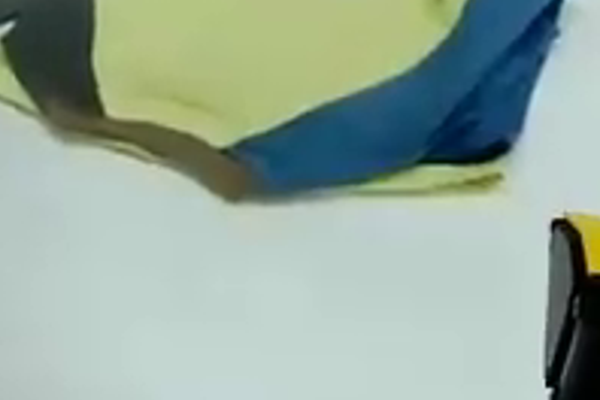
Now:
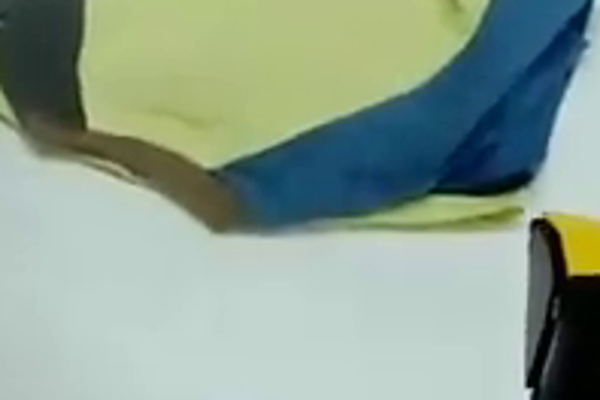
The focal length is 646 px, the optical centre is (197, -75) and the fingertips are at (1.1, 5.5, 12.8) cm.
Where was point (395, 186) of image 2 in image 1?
[388, 157]
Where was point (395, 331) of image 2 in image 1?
[393, 284]
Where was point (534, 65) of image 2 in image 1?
[510, 51]
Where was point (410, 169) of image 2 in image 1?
[400, 143]
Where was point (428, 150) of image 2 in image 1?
[416, 126]
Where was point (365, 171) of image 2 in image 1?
[361, 145]
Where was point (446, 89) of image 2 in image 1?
[432, 73]
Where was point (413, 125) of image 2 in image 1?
[402, 105]
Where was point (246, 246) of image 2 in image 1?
[256, 215]
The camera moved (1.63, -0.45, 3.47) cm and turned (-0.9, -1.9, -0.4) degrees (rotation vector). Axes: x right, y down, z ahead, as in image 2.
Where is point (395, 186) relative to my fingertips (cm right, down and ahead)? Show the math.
Match in image 1: (388, 157)
Lens distortion: too large to triangulate
Depth by eye ≈ 26.9 cm
Right of the camera ≈ 9.1 cm
Down from the camera ≈ 12.0 cm
From the fingertips = (right, down, depth) − fingertips = (9.1, 12.0, 26.9) − (1.1, 5.5, 12.8) = (8.0, 6.5, 14.1) cm
Between the fingers? no
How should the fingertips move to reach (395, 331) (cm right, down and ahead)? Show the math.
Match in image 1: (393, 284)
Lens distortion: too large to triangulate
Depth by eye ≈ 20.9 cm
Right of the camera ≈ 7.8 cm
Down from the camera ≈ 16.0 cm
From the fingertips = (right, down, depth) − fingertips = (7.8, 16.0, 20.9) − (1.1, 5.5, 12.8) = (6.7, 10.5, 8.1) cm
Between the fingers? no
